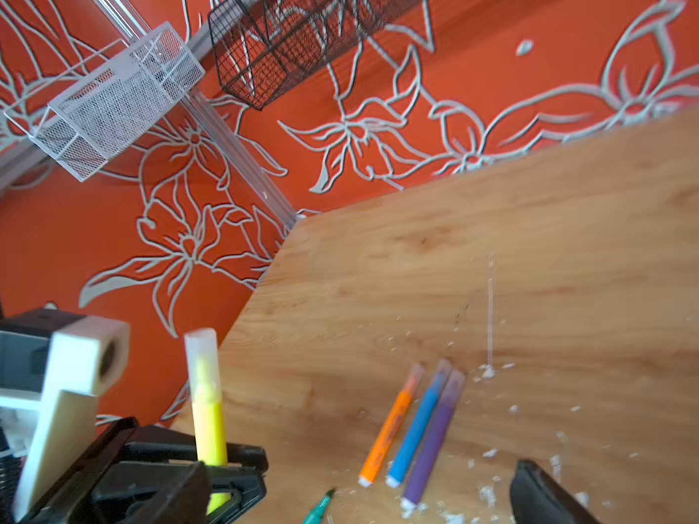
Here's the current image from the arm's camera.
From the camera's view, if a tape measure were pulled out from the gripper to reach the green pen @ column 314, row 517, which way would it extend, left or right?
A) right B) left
B
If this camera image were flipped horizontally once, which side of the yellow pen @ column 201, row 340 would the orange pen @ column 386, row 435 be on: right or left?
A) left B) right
A
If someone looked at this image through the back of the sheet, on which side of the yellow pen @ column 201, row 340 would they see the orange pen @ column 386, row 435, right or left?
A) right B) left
B
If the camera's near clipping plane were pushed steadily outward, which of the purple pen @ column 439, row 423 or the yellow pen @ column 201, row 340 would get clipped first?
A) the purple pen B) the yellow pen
B
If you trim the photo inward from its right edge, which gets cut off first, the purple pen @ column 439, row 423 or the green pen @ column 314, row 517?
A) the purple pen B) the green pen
A
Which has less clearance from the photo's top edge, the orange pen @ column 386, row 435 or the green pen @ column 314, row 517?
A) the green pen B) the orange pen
B
